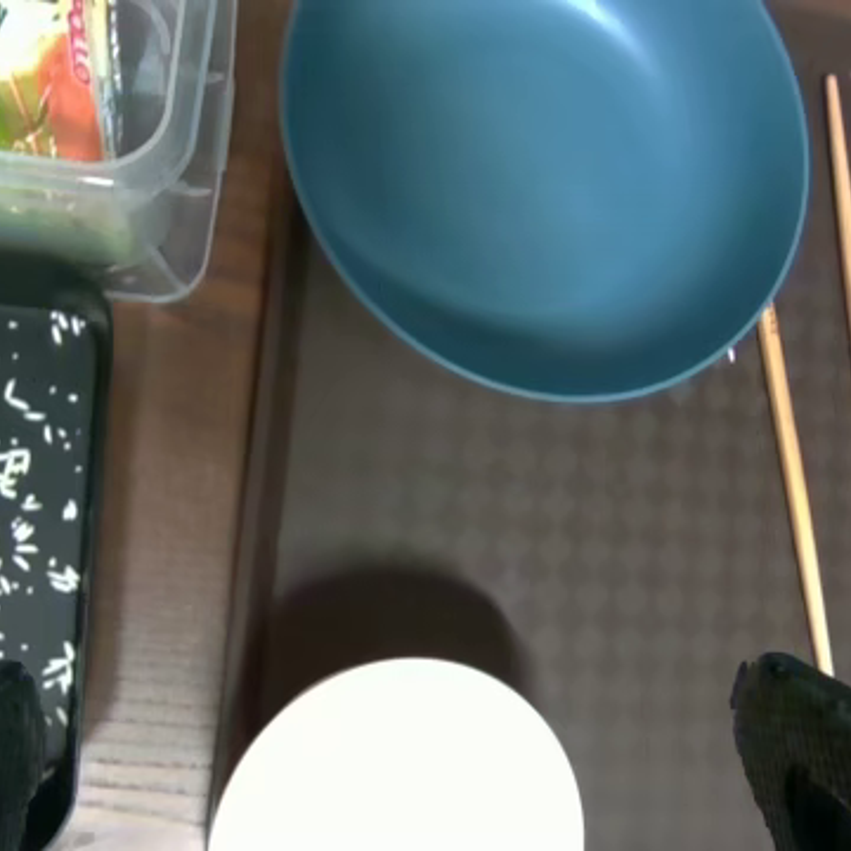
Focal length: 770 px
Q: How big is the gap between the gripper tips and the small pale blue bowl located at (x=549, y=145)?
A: The fingertips are 279mm from the small pale blue bowl located at (x=549, y=145).
